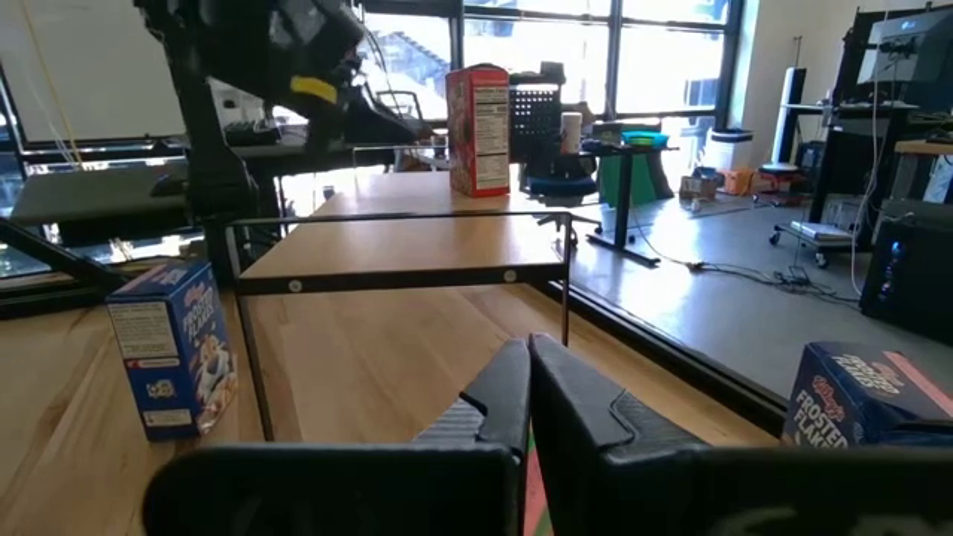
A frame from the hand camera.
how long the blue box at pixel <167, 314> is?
It's about 13.0 cm long.
